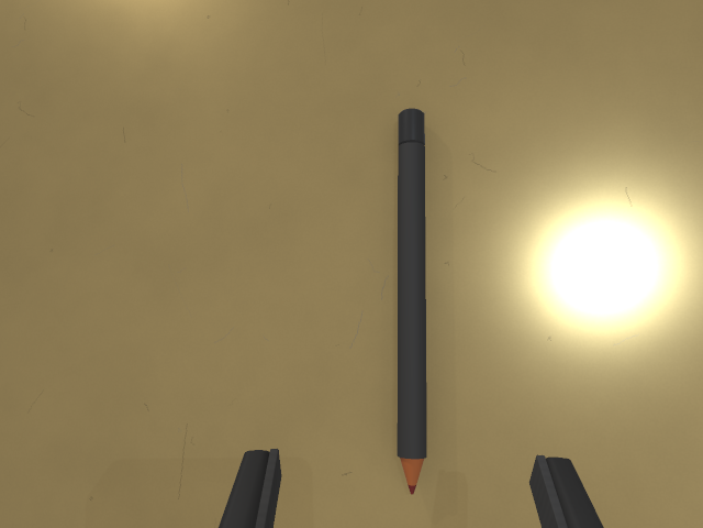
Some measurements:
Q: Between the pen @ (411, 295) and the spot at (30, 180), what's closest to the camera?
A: The pen @ (411, 295).
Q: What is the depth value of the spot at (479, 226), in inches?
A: 9 inches.
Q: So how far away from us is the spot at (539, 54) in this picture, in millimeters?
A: 226 millimeters.
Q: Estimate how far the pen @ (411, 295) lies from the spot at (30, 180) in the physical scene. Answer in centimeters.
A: 19 centimeters.
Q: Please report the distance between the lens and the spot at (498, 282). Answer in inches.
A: 8 inches.
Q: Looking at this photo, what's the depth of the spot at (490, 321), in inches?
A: 8 inches.
